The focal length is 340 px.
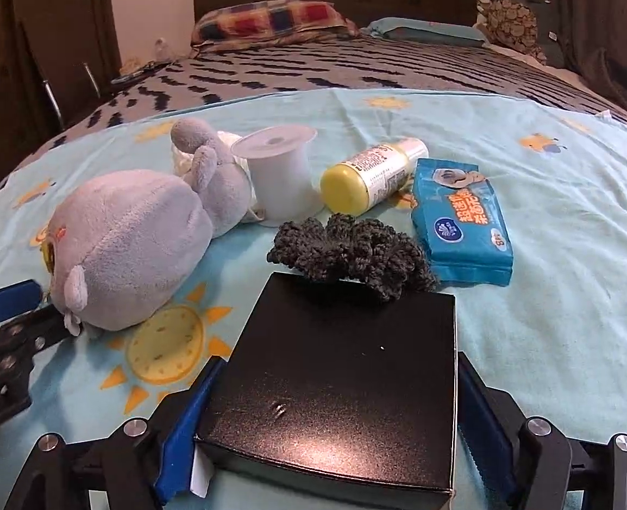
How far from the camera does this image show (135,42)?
144.5cm

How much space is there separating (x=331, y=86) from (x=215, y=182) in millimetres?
380

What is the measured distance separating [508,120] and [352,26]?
1.158 m

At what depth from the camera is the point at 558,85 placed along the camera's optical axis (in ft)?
2.175

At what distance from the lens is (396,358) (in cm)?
8.9

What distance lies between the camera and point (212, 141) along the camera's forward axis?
0.502ft

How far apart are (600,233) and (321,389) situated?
187mm

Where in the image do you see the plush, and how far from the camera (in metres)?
(128, 249), 0.106 metres

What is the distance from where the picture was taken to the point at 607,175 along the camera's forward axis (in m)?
0.211

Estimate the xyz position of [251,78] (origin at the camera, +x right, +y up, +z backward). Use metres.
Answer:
(-0.131, 0.365, -0.615)

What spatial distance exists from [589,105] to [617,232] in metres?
0.665

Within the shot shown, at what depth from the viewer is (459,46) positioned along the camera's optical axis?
116.2 cm

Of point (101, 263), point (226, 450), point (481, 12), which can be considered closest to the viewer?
point (226, 450)

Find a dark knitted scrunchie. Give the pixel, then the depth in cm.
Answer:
(350, 255), 10.6 cm

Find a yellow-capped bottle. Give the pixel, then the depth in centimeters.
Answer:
(372, 176), 17.5 centimeters

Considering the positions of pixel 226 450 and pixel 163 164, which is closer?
pixel 226 450

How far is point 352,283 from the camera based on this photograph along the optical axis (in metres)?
0.113

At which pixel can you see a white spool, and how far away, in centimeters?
[277,173], 17.2 centimeters

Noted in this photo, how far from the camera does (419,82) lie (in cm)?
46.3

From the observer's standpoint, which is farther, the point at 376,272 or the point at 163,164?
the point at 163,164

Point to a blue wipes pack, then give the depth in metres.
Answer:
(459,222), 0.140 metres

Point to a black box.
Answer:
[340, 380]

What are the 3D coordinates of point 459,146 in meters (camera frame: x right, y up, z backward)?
(0.115, 0.089, -0.240)
